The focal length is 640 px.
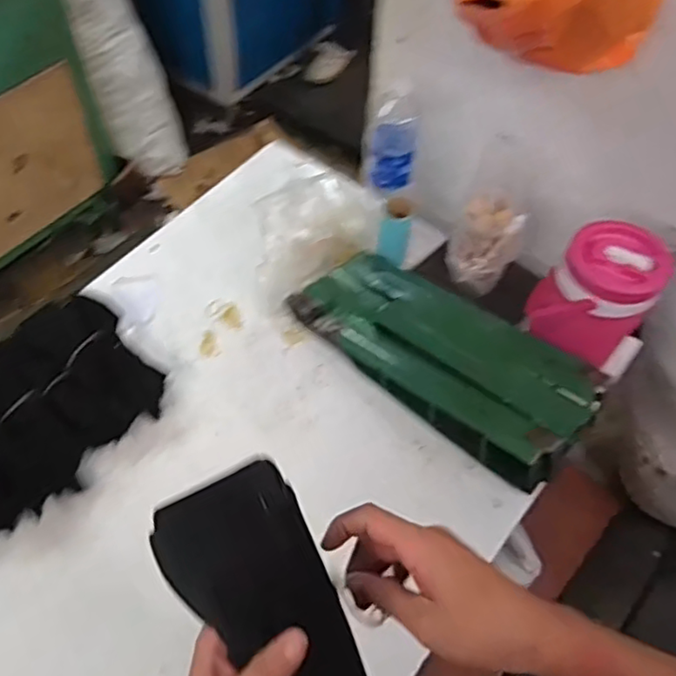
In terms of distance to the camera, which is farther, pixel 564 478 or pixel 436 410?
pixel 564 478

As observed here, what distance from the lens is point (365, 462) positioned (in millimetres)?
1032

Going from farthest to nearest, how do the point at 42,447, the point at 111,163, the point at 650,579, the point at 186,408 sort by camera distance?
the point at 111,163, the point at 650,579, the point at 186,408, the point at 42,447

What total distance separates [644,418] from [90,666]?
110.0cm

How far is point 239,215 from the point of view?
1306 mm

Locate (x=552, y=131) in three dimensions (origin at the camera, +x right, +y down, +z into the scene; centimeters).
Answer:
(35.6, -35.5, 114.5)

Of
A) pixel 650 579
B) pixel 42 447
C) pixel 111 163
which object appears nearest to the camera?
pixel 42 447

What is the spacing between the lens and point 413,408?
1.050 metres

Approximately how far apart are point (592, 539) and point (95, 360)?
3.775 feet

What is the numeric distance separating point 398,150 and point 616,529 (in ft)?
3.405

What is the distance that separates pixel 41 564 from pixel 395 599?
26.32 inches

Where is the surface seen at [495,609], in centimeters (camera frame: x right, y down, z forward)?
(9.5, 17.1, 42.9)

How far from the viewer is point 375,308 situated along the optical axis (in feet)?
3.832

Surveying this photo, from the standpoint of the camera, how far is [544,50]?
0.893m

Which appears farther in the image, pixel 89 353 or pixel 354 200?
pixel 354 200

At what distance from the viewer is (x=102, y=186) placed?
223.1 cm

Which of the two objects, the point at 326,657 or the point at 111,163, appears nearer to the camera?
the point at 326,657

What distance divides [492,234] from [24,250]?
1.628 m

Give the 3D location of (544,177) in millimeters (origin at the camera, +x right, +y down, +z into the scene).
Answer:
(362, -292, 1213)

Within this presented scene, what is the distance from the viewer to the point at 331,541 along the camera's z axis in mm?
475

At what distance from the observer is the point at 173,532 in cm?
41.0

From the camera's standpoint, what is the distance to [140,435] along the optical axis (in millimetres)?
1004

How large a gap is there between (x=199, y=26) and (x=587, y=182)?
175.1 cm
